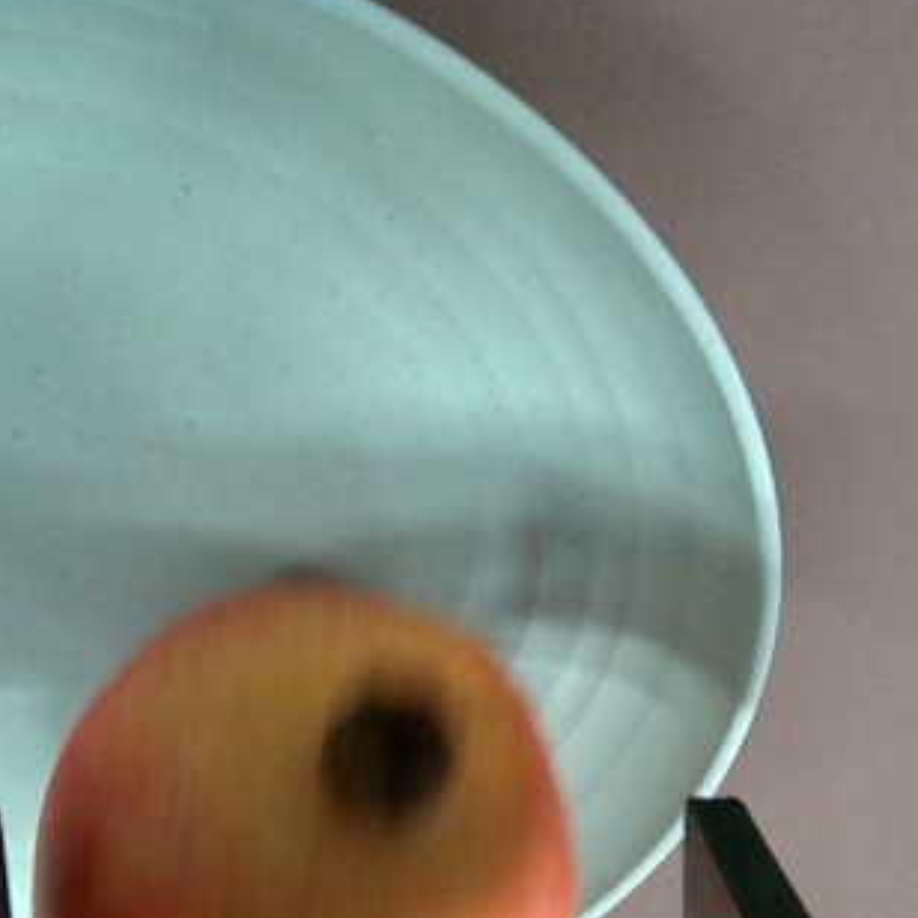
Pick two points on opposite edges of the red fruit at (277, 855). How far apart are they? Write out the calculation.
Real span ≈ 7.5 cm
Opposite edges: (37, 855), (576, 855)
Span in the image = 576 − 37 = 539 px
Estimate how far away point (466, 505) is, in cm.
17.8
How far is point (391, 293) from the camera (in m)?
0.156
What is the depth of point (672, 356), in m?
0.152
